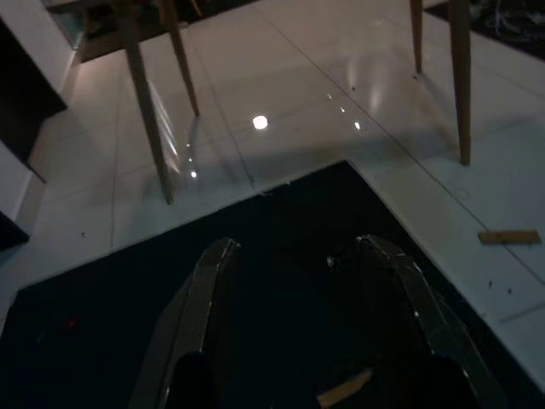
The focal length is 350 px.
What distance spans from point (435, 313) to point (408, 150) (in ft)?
4.066

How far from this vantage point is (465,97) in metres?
0.990

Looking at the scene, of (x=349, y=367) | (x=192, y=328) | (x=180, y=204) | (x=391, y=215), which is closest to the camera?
(x=192, y=328)

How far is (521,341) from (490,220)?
33.2 centimetres

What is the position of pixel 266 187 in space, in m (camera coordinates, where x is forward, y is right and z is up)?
(1.229, -0.029, 0.059)

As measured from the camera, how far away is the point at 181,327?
7.1 centimetres

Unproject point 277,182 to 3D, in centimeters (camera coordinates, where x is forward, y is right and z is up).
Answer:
(123.6, 0.6, 7.4)

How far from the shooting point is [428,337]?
6.9 centimetres

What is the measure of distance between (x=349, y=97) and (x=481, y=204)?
2.415 feet

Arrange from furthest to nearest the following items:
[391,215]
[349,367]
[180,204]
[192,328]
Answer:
1. [180,204]
2. [391,215]
3. [349,367]
4. [192,328]

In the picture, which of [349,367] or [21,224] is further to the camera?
[21,224]

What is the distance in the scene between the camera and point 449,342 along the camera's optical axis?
6.8cm

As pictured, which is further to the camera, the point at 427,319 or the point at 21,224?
the point at 21,224

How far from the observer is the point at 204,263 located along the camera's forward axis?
9.2cm

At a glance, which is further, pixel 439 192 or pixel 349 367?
pixel 439 192

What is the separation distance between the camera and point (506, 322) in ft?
2.588

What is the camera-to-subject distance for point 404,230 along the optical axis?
3.260 feet

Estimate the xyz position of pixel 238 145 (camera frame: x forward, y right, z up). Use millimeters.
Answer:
(1432, -149, 239)

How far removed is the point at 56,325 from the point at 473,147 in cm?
140.3

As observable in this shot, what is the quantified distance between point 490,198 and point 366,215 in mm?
355

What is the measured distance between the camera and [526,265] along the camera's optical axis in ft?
2.837

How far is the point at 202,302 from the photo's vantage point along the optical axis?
77 mm

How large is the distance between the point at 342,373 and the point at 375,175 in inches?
24.96
